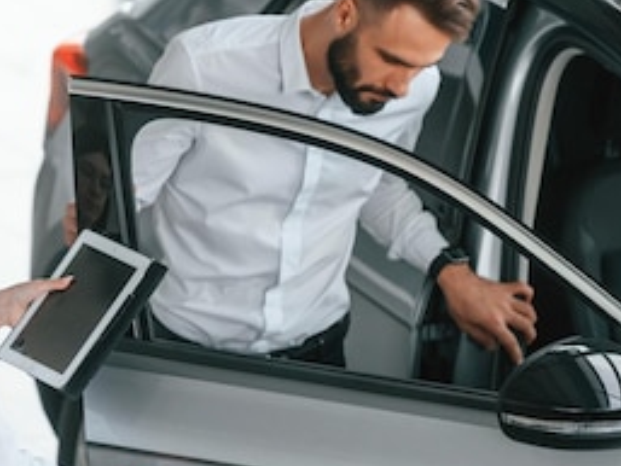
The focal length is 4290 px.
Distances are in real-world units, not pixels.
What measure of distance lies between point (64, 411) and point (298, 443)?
55 cm

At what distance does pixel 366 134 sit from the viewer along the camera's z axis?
264 inches

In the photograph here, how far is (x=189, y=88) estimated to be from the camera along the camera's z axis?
705 cm

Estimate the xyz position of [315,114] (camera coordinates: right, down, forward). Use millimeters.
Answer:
(8, -194, 7022)

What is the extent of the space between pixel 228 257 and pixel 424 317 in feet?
1.20

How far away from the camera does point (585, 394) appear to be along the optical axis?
6.03m

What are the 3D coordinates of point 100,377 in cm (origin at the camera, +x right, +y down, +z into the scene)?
(-33, 23, 674)

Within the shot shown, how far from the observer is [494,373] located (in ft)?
23.0

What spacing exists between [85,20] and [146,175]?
332 inches

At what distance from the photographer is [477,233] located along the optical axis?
7.17m

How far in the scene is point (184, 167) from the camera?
7.02 metres

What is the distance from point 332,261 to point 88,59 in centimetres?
193

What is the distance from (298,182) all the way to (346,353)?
0.42 metres

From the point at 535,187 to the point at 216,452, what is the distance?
88 centimetres

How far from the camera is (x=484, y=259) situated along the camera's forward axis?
7.12 m

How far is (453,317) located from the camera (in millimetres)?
6950

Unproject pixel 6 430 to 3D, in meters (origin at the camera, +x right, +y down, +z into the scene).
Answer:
(-0.44, 0.28, 6.13)

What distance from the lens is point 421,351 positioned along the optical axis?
718 centimetres
